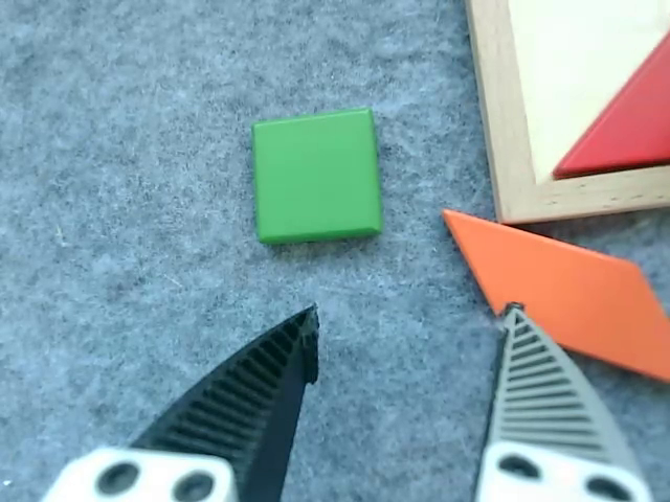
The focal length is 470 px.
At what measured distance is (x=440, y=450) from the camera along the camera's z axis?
0.416ft

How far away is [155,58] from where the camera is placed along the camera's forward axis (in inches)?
5.87

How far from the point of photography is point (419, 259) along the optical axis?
0.132 metres

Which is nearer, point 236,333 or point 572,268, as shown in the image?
point 572,268

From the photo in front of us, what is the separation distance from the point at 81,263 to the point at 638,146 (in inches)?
6.27

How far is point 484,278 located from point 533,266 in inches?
0.48

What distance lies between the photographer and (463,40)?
5.36 inches

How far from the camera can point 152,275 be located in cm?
14.3

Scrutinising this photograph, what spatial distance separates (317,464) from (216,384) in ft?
0.166

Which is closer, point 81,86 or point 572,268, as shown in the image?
point 572,268

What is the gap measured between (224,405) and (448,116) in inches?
3.80

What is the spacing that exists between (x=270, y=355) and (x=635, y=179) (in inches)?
3.92

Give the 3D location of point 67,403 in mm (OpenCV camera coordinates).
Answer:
(-81, 46, 143)

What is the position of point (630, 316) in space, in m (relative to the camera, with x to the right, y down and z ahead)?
(0.071, 0.016, 0.115)

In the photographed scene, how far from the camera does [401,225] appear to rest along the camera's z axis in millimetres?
134

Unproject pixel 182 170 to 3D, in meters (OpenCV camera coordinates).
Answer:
(-0.047, -0.024, 0.144)

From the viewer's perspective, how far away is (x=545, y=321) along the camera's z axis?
0.118 metres

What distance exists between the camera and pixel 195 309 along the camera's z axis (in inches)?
5.51

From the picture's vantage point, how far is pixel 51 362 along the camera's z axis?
5.70 inches

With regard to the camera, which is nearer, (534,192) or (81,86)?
(534,192)

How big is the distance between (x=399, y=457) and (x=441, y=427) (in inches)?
0.55
